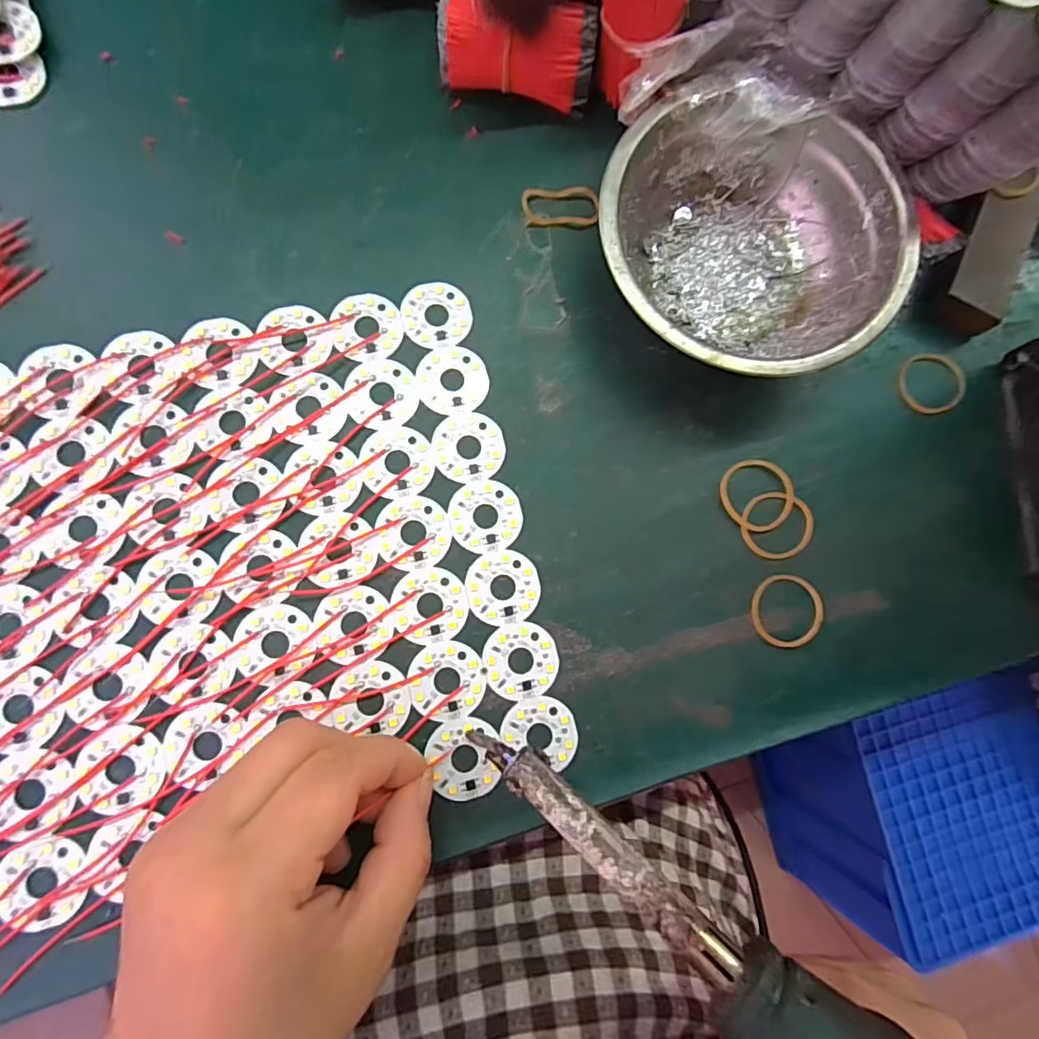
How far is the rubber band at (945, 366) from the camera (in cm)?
26.4
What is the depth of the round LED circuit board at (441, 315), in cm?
24.2
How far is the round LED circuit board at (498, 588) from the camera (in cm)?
22.7
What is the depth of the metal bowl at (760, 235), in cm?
23.7
